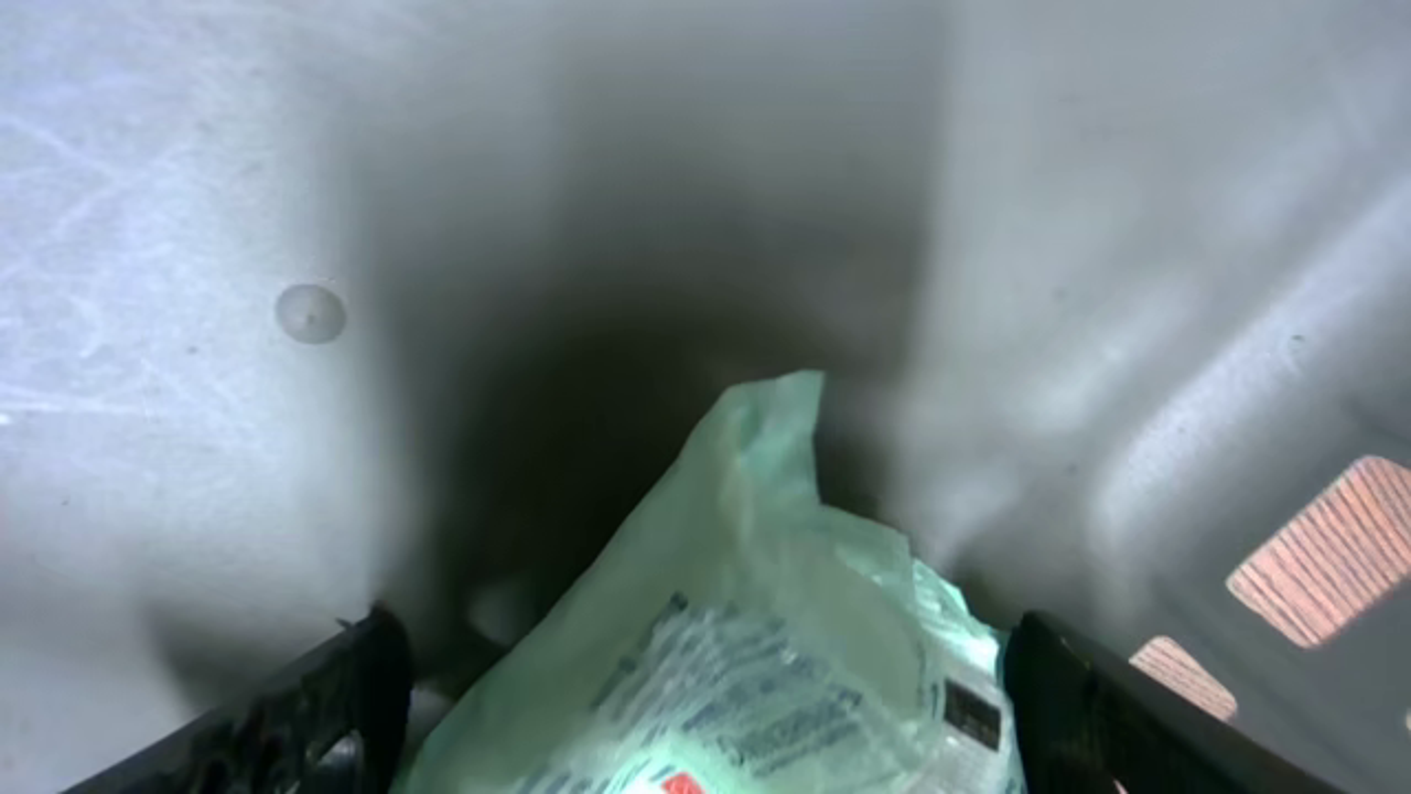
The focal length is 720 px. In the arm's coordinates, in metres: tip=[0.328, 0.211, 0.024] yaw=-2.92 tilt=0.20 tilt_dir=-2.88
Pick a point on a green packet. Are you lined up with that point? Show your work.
Green packet: pixel (757, 658)
Where the gripper would land: (701, 652)
Error right in the picture ≈ 0.003 m
Error up in the picture ≈ 0.014 m
Picture right, in the arm's axes = (cos(yaw), sin(yaw)) = (cos(-2.92), sin(-2.92)) = (-0.976, -0.220)
Picture up, in the arm's axes = (-sin(yaw), cos(yaw)) = (0.220, -0.976)
Move = error right × picture right + error up × picture up = 0.003 × (-0.976, -0.220) + 0.014 × (0.220, -0.976) = (0.000, -0.014) m
Goal = tip + move = (0.328, 0.211) + (0.000, -0.014) = (0.328, 0.197) m
Distance to move = √(0.000² + (-0.014)²) = 0.014 m
Lined up (within 0.02 m)? 0.014 < 0.02, so yes
